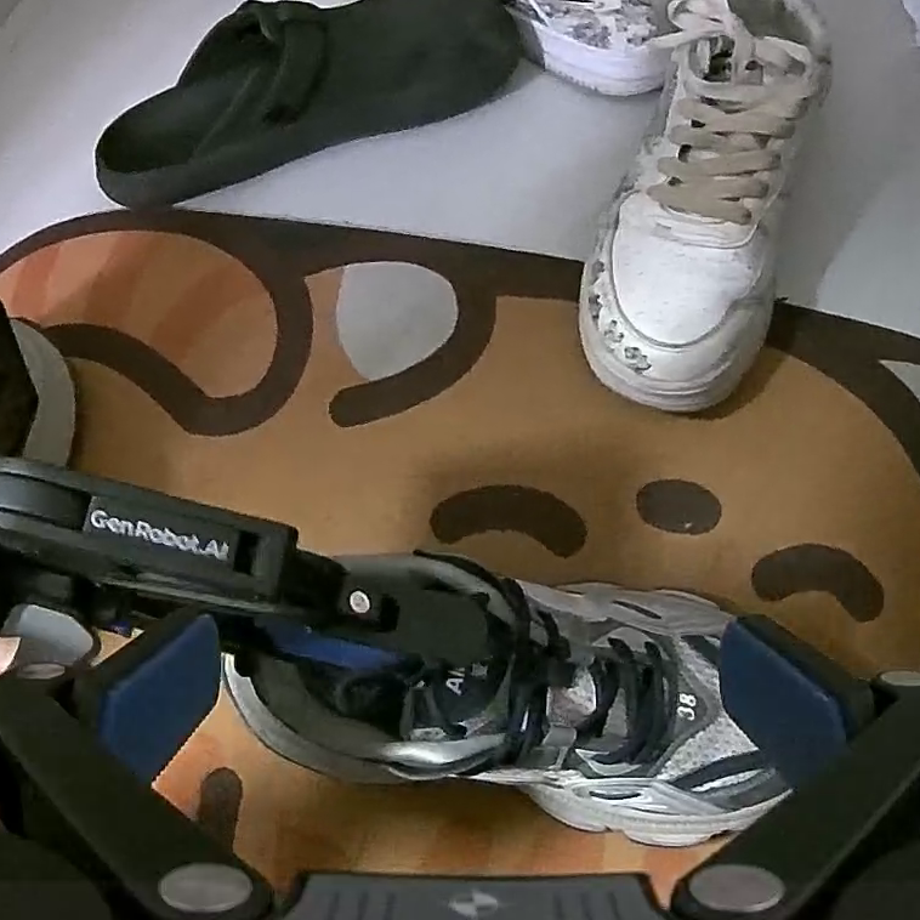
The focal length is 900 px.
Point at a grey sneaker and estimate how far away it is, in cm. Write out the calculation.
Pixel: (605, 715)
Endpoints: (498, 783), (528, 583)
Size in pixels = √((528 − 498)² + (783 − 583)²) = 202 px
Physical size ≈ 7.8 cm
Distance from the camera = focal length × physical size / size in pixels = 900 × 7.8 / 202 = 34.8 cm
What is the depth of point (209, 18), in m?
0.66
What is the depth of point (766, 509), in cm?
44.4
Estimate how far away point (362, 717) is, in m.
0.33
